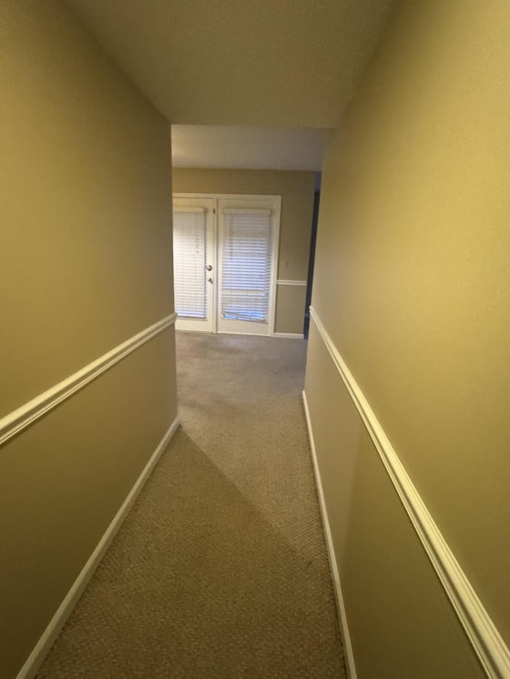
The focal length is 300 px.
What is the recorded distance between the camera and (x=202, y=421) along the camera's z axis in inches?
102

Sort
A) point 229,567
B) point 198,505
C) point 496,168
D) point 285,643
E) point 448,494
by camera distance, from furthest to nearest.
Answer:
point 198,505, point 229,567, point 285,643, point 448,494, point 496,168

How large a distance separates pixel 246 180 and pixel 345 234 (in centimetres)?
299

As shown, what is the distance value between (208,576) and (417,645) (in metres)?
1.01

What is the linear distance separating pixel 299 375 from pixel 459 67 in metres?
3.05

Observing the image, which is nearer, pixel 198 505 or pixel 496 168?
pixel 496 168

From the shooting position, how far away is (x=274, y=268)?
14.2 ft

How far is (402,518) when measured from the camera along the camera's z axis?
2.63ft

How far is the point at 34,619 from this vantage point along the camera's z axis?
1.09m

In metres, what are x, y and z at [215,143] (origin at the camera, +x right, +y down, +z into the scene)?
(-0.39, -1.94, 2.87)

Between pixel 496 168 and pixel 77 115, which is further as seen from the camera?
pixel 77 115

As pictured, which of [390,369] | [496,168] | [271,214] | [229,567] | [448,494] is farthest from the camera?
[271,214]

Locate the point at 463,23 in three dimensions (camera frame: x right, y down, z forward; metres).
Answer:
(0.42, -0.65, 0.58)

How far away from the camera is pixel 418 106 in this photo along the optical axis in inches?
30.1

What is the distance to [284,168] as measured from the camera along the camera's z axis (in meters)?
3.80

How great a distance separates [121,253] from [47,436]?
0.84 m

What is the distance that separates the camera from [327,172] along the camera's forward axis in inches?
87.8

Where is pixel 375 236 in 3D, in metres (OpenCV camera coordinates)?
(0.44, -0.38, 1.08)

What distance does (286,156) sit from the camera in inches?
126

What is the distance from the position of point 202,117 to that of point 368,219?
1.34 meters

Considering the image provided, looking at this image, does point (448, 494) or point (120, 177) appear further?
point (120, 177)

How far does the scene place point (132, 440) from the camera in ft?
5.65

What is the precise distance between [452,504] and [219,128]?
288 centimetres
